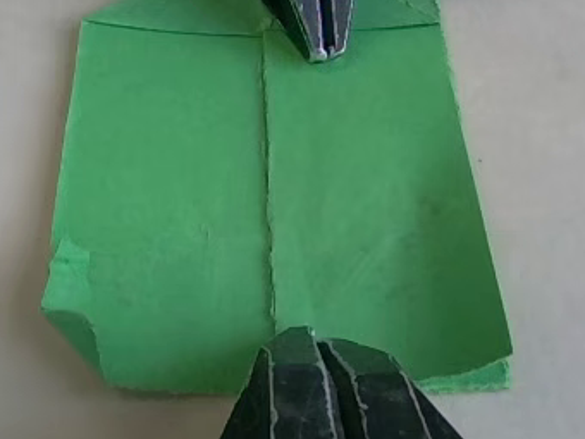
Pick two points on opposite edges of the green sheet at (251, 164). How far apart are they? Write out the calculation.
Physical size ≈ 7.3 cm
Edges: (55, 205), (458, 122)
Apparent size = √((458 - 55)² + (205 - 122)²) = 411 px
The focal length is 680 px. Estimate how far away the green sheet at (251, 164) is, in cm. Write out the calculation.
Distance = focal length · physical size / apparent size = 680 · 7.3 / 411 = 12.1 cm
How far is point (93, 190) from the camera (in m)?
0.117
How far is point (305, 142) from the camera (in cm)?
12.2
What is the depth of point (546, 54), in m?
0.130
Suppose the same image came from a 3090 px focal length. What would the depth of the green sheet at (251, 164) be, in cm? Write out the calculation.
Distance = focal length · physical size / apparent size = 3090 · 7.3 / 411 = 54.9 cm
